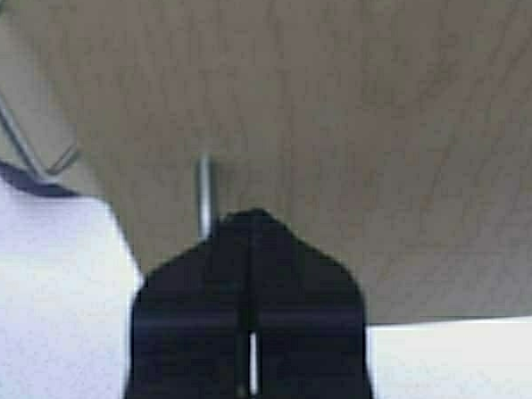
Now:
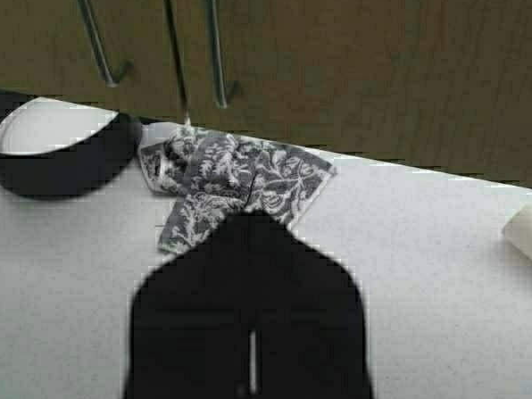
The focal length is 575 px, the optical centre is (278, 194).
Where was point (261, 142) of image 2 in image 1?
hidden
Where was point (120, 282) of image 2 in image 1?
[132, 288]
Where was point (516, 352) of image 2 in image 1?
out of view
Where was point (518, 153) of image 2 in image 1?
out of view
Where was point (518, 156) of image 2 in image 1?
out of view
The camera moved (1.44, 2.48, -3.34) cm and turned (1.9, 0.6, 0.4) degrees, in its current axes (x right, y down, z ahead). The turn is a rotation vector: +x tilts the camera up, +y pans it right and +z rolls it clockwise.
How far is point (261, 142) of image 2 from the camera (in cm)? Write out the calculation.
Same point in image 1: hidden, so can't triangulate
Depth by eye ~ 78.7 cm
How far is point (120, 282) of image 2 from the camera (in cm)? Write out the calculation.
Same point in image 1: (132, 288)
Lens distortion: small
Without the rotation = (132, 288) rotated by (-1.9, -0.6, -0.4) degrees = (125, 309)
Parallax in y = 309 - 282 = 27 px
Pixels from centre = 309 - 194 = 115 px
Depth = (focal length * move down - pixels from centre * move ahead) / parallax = (575 * 2.48 - 115 * (-3.34)) / 27 = (1426 - (-384.1)) / 27 = 1810.1 / 27 = 67.0 cm
